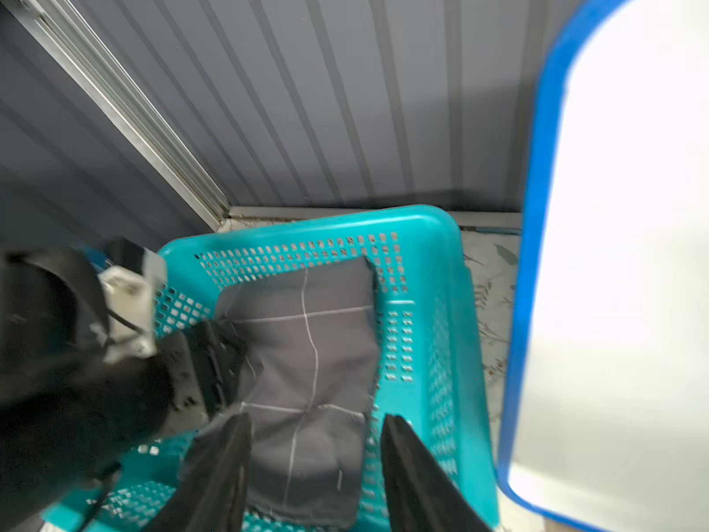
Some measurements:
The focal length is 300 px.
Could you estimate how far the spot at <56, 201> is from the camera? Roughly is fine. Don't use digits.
Three hundred forty-three millimetres.
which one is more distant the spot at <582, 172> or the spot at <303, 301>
The spot at <303, 301>.
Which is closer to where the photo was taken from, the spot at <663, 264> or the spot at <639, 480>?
The spot at <663, 264>.
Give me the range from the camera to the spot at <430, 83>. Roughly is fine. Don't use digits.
Two hundred eighty-seven millimetres.
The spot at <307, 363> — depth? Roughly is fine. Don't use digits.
Two hundred sixty-one millimetres.
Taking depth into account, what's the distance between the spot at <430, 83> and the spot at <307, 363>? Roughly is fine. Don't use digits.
Two hundred sixty-six millimetres.
